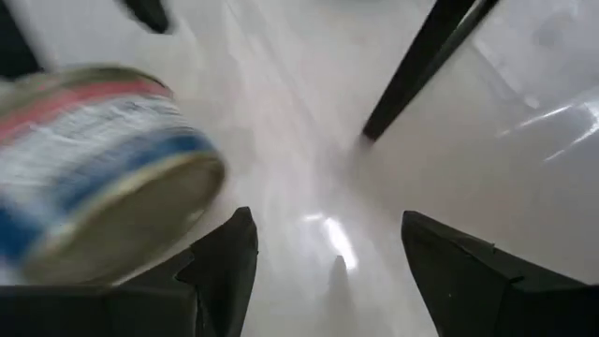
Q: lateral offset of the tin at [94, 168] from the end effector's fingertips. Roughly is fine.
For the tin at [94, 168]: 67mm to the left.
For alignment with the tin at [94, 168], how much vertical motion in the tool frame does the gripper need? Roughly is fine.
Shift 27mm up to line up.
